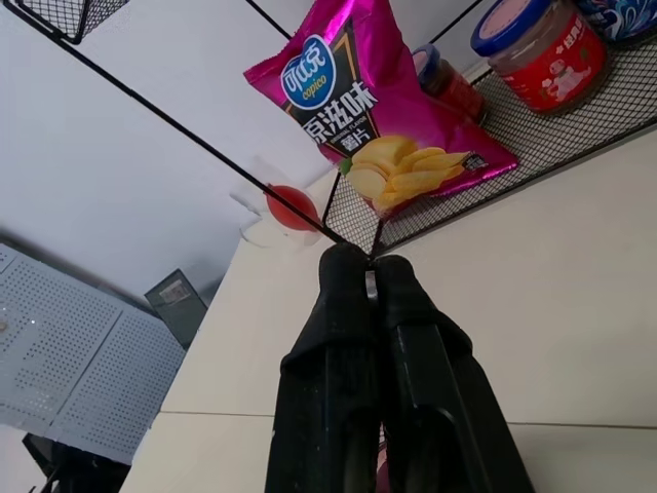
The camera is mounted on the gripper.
Estimate the distance from the camera to the spot at pixel (511, 210).
=> 289 millimeters
Who's farther from the camera here, the spot at pixel (163, 197) or the spot at pixel (216, 408)?
=> The spot at pixel (163, 197)
Please tell me the depth of the spot at pixel (390, 303) as seen from the camera.
=> 77 millimeters
